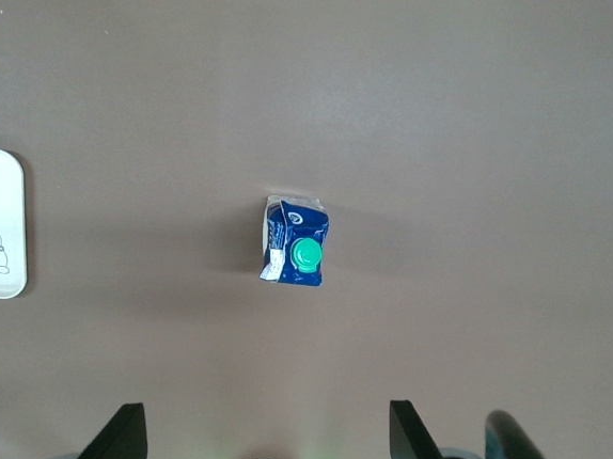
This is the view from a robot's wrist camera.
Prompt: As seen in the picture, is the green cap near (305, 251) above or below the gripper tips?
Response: above

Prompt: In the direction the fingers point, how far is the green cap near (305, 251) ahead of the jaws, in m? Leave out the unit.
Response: 0.270

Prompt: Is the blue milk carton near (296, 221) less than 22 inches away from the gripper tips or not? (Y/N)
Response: Y

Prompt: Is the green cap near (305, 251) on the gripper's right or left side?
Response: right

